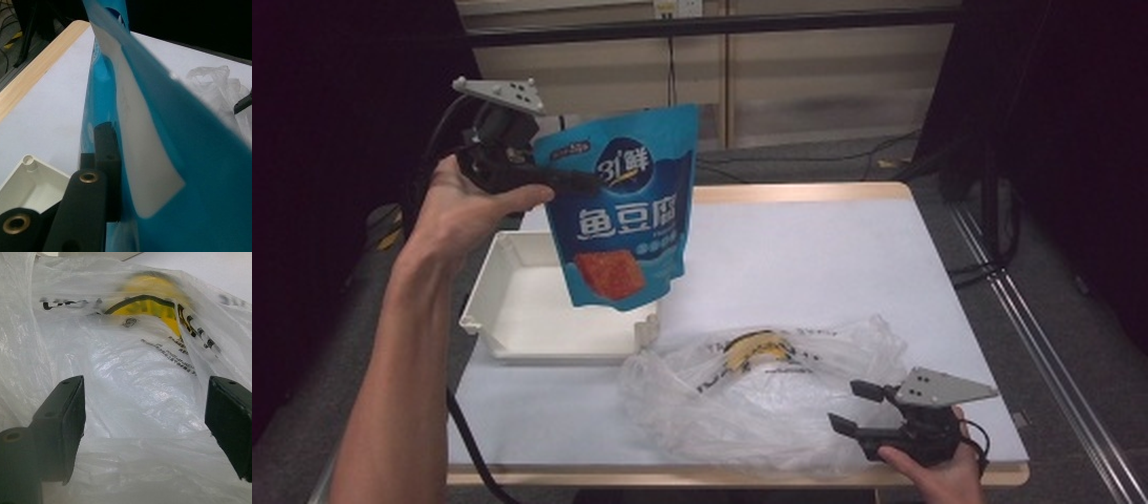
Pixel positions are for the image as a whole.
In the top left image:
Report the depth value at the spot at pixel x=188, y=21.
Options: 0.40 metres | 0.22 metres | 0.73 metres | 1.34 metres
1.34 metres

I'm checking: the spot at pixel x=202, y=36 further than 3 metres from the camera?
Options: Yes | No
No

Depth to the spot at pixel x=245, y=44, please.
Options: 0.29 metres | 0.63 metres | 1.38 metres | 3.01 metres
1.38 metres

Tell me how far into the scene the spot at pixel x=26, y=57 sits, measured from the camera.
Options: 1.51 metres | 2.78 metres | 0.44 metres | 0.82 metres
1.51 metres

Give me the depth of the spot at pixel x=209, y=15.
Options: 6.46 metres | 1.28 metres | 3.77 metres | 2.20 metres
1.28 metres

